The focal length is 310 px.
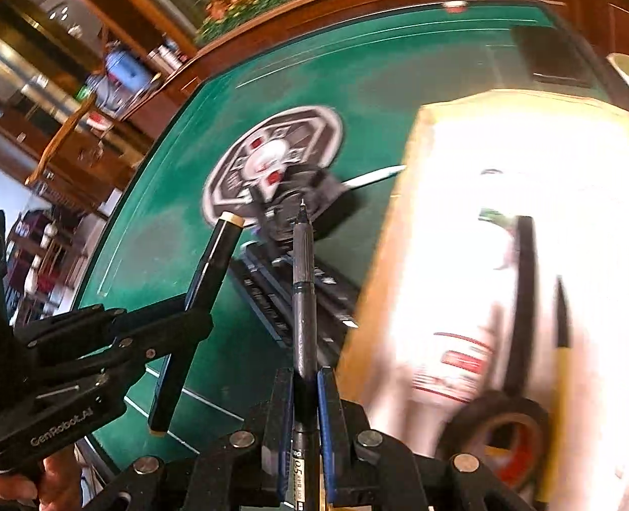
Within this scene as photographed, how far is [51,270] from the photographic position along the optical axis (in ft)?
8.440

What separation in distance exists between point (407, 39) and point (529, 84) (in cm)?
21.7

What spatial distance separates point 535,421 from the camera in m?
0.100

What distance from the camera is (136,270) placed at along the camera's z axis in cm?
39.6

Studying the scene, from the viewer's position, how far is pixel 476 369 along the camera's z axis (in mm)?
129

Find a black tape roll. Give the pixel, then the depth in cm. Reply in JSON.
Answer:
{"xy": [500, 431], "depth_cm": 10.9}

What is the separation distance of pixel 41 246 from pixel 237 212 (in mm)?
3536

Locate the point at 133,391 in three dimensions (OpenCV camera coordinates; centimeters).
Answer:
(-20.5, 14.7, 28.3)

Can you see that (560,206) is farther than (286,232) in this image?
No

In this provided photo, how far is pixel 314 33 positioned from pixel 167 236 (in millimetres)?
512

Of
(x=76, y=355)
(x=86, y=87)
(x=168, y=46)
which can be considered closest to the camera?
(x=76, y=355)

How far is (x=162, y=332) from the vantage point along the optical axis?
137 millimetres

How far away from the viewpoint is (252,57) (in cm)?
63.4

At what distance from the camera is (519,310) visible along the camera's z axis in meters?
0.146

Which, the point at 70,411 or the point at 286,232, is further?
the point at 286,232

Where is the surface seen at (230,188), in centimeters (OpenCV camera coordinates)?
(-10.2, -8.4, 36.5)

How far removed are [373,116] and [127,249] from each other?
41.5cm

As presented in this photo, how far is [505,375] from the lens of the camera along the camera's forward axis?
0.437ft

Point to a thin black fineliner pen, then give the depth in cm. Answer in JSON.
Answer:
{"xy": [303, 284], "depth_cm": 12.9}
